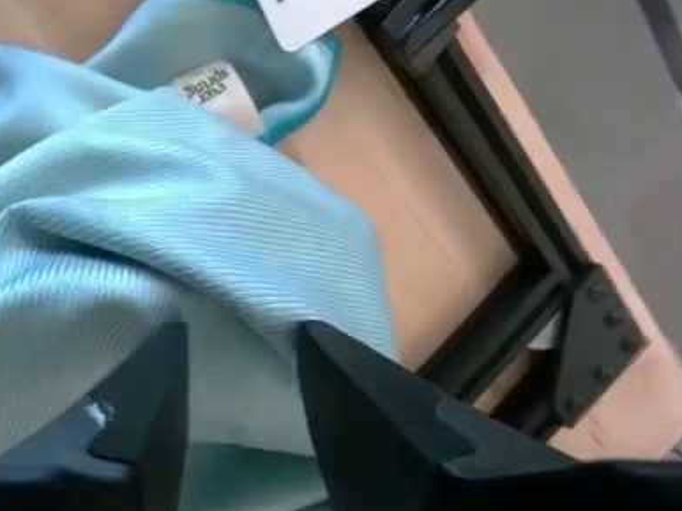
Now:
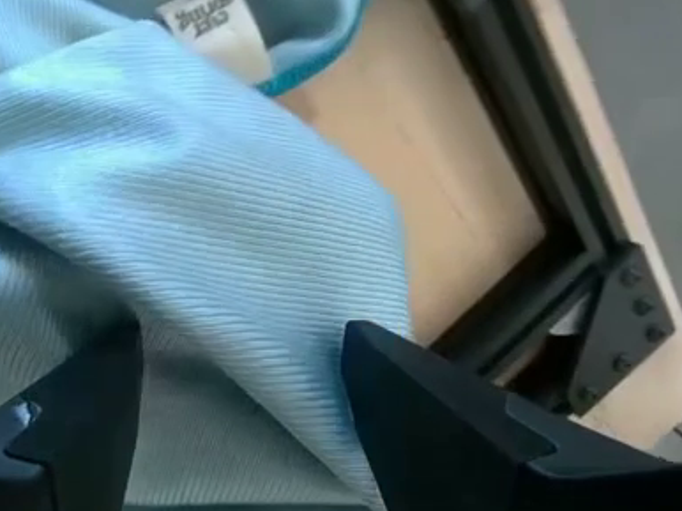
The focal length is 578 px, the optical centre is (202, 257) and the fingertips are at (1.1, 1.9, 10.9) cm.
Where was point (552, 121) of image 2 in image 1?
[504, 159]
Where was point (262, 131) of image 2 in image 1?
[275, 173]
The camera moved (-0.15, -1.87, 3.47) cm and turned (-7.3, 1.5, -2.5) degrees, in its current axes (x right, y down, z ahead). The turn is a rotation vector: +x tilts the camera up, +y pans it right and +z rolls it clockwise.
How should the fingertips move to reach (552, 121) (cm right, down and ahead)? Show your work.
In image 1: (504, 159)
Lens distortion: small
With the camera's turn undone = (504, 159) rotated by (7.3, -1.5, 2.5) degrees = (499, 96)
Disparity in x = 499 − 552 = -53 px
Pixels from centre = 499 − 202 = 297 px
Depth = (focal length × move right − pixels from centre × move ahead) / disparity = (578 × (-0.15) − 297 × 3.47) / (-53) = (-86.7 − 1030.59) / (-53) = -1117.29 / (-53) = 21.1 cm
Right of the camera = (x − centre x) × depth / focal length = (552 − 202) × 21.1 / 578 = 12.8 cm
Down from the camera = (y − centre y) × depth / focal length = (121 − 257) × 21.1 / 578 = -5.0 cm
From the fingertips = (right, down, depth) − fingertips = (12.8, -5.0, 21.1) − (1.1, 1.9, 10.9) = (11.7, -6.9, 10.2) cm
Would the fingertips close on that exact spot? no
